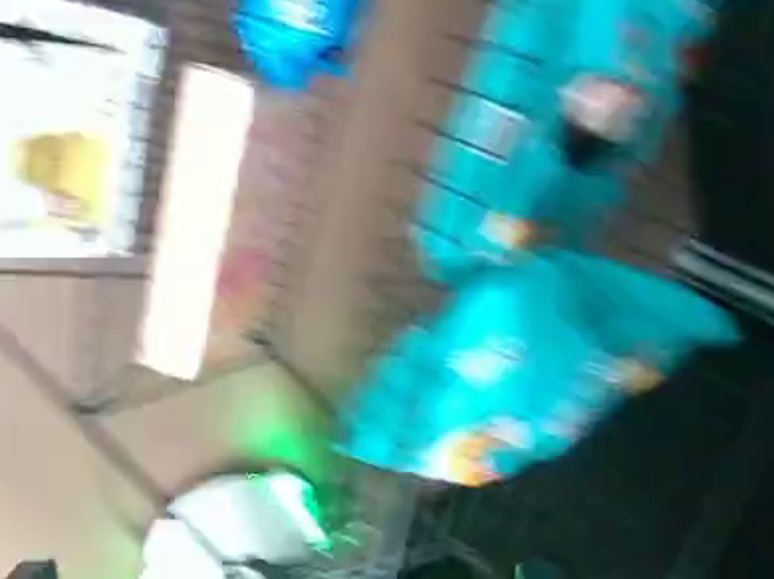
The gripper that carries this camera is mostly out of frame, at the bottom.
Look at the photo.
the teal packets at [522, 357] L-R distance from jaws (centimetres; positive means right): 5.9
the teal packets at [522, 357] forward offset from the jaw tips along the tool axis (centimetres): 5.8
